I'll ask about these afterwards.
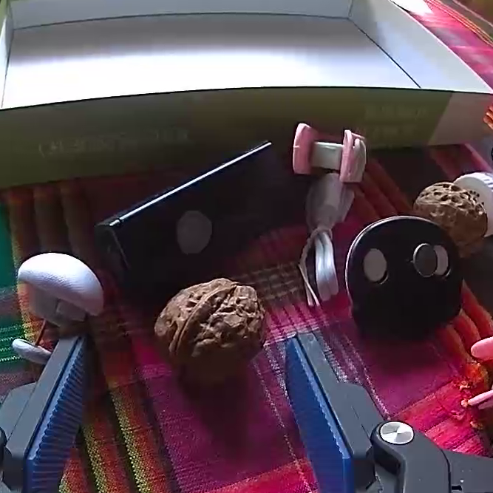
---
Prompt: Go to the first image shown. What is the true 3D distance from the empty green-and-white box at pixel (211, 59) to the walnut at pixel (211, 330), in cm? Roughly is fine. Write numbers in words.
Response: seventeen centimetres

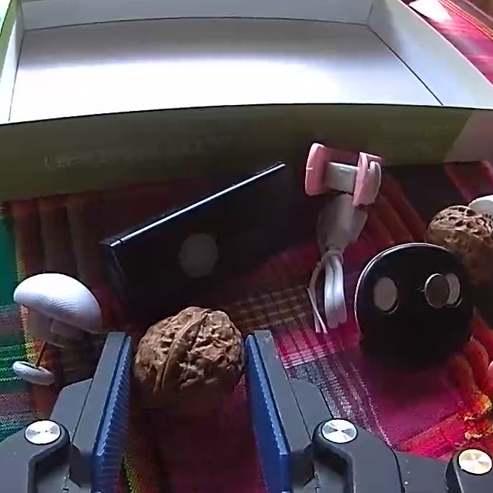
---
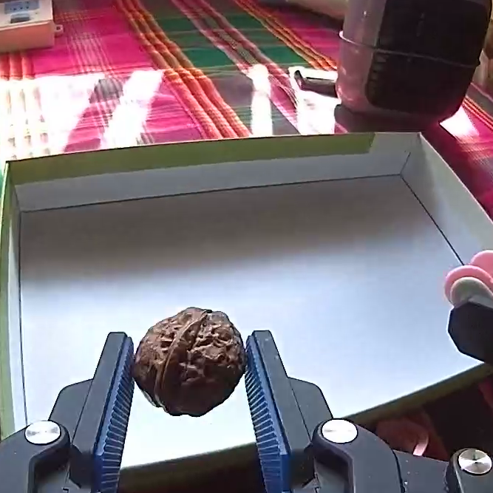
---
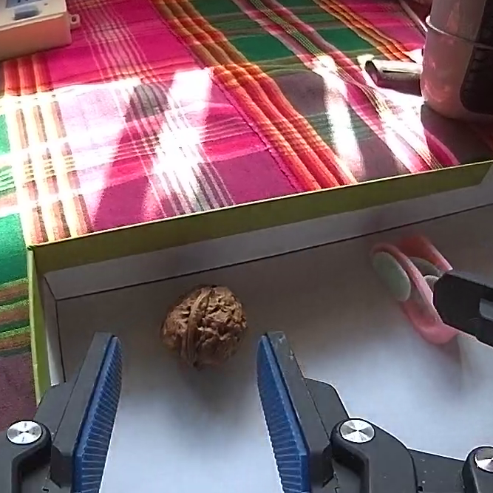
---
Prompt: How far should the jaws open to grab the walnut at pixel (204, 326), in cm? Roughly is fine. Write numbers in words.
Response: three centimetres

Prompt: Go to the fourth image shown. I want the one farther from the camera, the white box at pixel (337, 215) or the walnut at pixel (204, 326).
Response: the white box

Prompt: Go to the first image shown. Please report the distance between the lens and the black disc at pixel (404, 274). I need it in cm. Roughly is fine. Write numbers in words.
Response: fourteen centimetres

